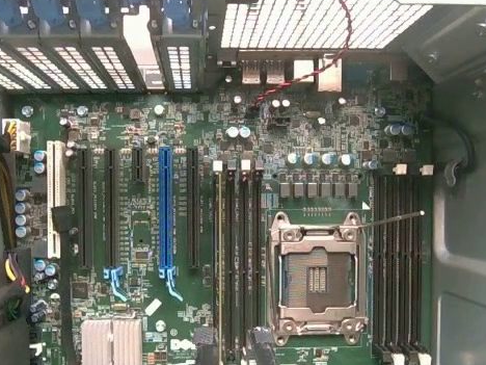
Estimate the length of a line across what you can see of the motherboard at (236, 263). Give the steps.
Actual span ≈ 30.6 cm
Endpoints: (34, 282), (430, 245)
Apparent span = √((430 − 34)² + (282 − 245)²) = 398 px
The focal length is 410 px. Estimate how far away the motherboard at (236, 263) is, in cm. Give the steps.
Depth = focal length × actual span ÷ apparent span = 410 × 30.6 ÷ 398 = 31.5 cm
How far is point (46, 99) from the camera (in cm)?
31.0
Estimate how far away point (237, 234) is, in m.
0.313
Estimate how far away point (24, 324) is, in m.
0.285
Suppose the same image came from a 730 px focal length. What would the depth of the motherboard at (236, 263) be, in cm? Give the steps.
Depth = focal length × actual span ÷ apparent span = 730 × 30.6 ÷ 398 = 56.1 cm
